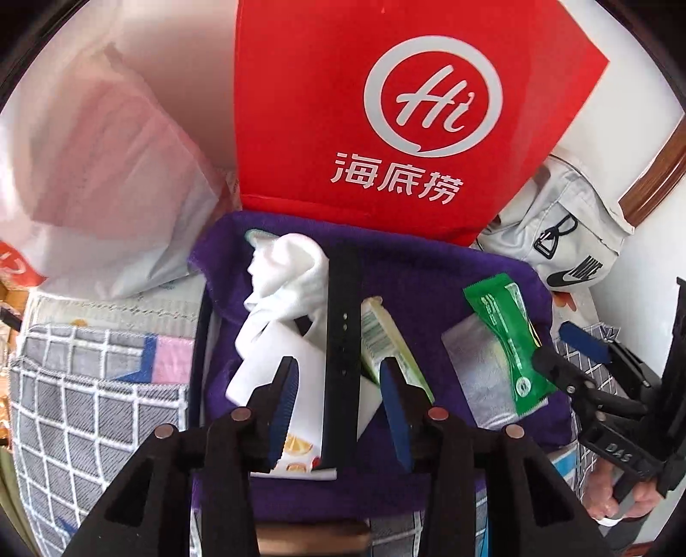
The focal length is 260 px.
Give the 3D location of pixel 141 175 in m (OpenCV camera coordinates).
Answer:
(-0.111, -0.069, 0.106)

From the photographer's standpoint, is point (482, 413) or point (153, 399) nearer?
point (153, 399)

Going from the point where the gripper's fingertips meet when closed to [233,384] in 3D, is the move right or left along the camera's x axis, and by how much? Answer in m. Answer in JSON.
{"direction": "left", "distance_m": 0.054}

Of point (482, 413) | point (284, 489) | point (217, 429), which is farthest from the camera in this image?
point (482, 413)

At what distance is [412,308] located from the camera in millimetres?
224

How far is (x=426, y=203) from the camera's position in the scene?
18.9 centimetres

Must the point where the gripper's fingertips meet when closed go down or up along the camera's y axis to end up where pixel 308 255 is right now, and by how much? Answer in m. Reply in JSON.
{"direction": "up", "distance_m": 0.058}

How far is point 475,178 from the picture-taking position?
6.39 inches

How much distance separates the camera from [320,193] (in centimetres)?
18.0

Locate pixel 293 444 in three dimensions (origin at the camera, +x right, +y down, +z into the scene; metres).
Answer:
(-0.029, 0.095, 0.152)

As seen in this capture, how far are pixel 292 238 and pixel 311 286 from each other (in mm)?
29

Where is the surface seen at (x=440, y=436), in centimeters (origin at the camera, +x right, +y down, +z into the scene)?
(3.2, 4.3, 7.0)

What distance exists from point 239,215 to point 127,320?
12.8 centimetres

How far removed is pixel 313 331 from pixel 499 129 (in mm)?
175

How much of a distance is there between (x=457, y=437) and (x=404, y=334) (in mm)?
148

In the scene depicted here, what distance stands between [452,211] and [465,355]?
0.403 ft

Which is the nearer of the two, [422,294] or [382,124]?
[382,124]

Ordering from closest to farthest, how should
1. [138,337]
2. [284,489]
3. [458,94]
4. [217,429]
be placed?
1. [217,429]
2. [458,94]
3. [284,489]
4. [138,337]

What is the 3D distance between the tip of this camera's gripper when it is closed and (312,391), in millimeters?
19

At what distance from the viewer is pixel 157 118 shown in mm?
100

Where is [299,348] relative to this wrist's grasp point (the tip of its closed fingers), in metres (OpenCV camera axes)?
(-0.020, -0.009, 0.002)

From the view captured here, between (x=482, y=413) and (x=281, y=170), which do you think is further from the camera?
(x=482, y=413)

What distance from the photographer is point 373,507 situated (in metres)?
0.125

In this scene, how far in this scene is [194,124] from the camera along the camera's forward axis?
0.160m

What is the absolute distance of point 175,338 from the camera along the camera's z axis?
17.1cm

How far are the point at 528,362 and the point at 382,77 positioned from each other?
0.231m

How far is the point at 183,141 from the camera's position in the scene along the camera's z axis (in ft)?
0.424
